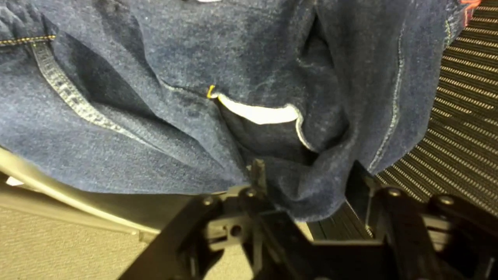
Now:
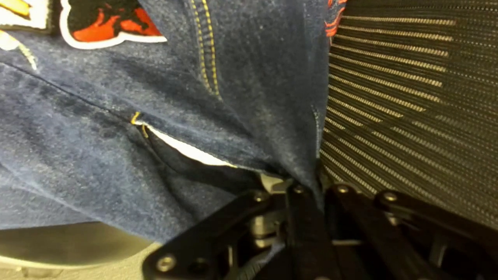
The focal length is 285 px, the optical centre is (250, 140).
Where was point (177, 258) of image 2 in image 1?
on the gripper
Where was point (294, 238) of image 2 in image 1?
on the gripper
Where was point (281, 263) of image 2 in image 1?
on the gripper
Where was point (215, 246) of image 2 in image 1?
on the gripper
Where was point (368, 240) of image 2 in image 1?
on the gripper
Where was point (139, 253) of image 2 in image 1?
hidden
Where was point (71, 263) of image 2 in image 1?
hidden
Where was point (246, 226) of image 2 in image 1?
on the gripper
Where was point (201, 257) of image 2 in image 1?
on the gripper
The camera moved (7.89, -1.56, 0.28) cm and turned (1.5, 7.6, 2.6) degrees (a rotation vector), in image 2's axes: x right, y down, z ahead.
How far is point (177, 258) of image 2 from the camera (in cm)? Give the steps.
Match in image 1: it moves with the camera, so can't triangulate
Estimated depth ≈ 8.7 cm
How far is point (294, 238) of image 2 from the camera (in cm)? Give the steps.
Match in image 1: it moves with the camera, so can't triangulate
Estimated depth ≈ 9.0 cm
